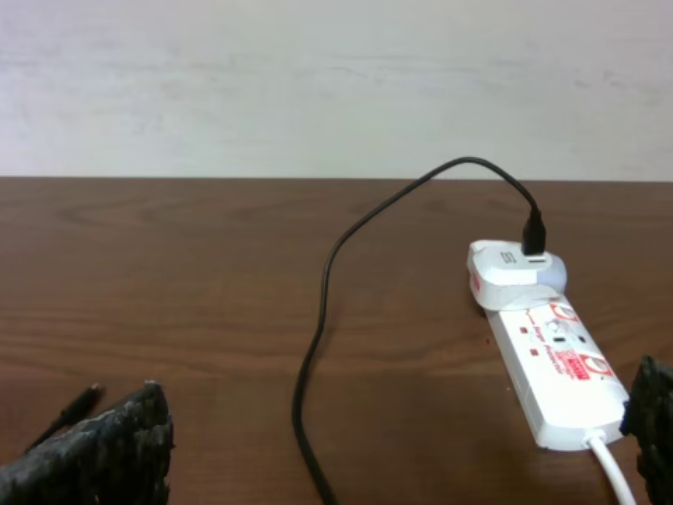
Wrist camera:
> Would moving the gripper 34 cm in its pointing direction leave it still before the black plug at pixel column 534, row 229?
no
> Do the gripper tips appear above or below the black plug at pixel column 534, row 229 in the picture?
below
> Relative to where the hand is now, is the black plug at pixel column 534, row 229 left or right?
right
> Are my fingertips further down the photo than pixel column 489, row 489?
no
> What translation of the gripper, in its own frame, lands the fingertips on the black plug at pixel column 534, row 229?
right: 10.9 cm, down: 5.5 cm, forward: 24.3 cm
